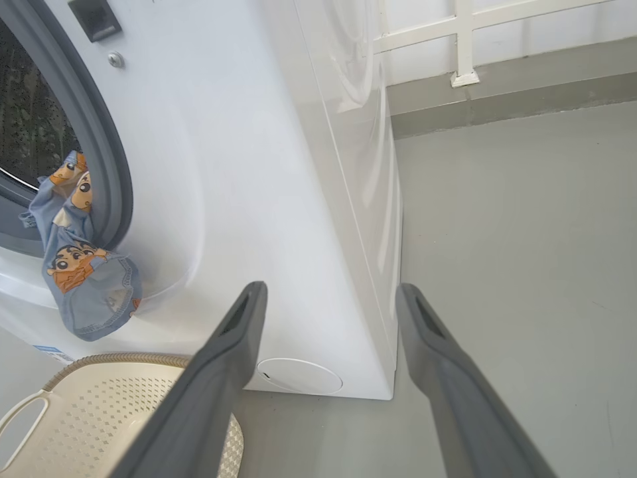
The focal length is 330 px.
1. Along the viewing direction, how far away is the surface at (381, 407) (centimetres)? Use a full sentence.
The camera sees the surface at (381, 407) at a depth of 41.6 cm.
2. For this photo, is the surface at (358, 152) or the surface at (141, 390) closer to the camera? Use a full sentence.
In the comparison between the surface at (358, 152) and the surface at (141, 390), the closer to the camera is the surface at (358, 152).
3. What is the depth value of the surface at (119, 21) (centimetres)? Use a full sentence.
Relative to the camera, the surface at (119, 21) sits at a depth of 15.9 cm.
4. Please determine how far apart the surface at (410, 186) and the surface at (358, 152) are. Give it in centimetres. Use a full sentence.
Measured in 3D, the distance from the surface at (410, 186) to the surface at (358, 152) is 46.8 cm.
5. What distance is the surface at (410, 186) from the camera at (centimetres)? Use a full sentence.
In camera coordinates, the surface at (410, 186) has a depth of 72.5 cm.
6. what depth is the surface at (391, 56) at
Give it in centimetres. Use a full sentence.
The depth of the surface at (391, 56) is 87.8 cm.
